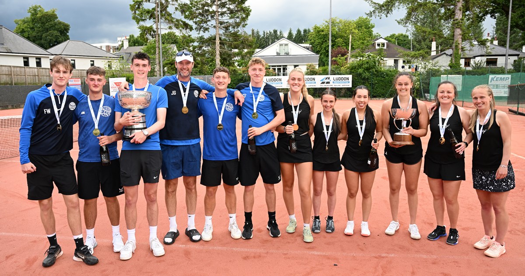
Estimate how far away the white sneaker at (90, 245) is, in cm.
452.7
